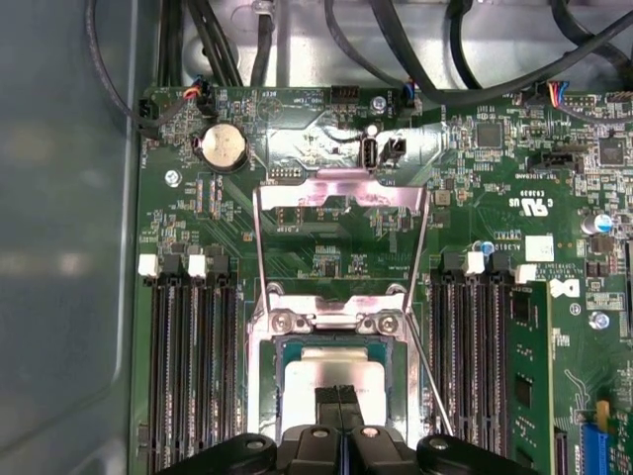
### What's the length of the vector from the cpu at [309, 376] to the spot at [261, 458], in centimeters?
Approximately 7.5 cm

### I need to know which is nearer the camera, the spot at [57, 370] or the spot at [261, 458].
The spot at [261, 458]

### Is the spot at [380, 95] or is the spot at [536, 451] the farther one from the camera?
The spot at [380, 95]

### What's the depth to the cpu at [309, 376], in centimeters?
Approximately 16.7 cm

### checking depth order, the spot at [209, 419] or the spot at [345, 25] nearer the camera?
The spot at [209, 419]

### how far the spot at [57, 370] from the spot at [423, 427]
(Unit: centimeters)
Approximately 14.5 cm

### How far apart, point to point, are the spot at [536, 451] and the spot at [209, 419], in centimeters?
Approximately 13.3 cm

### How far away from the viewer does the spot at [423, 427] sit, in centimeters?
Approximately 17.1 cm

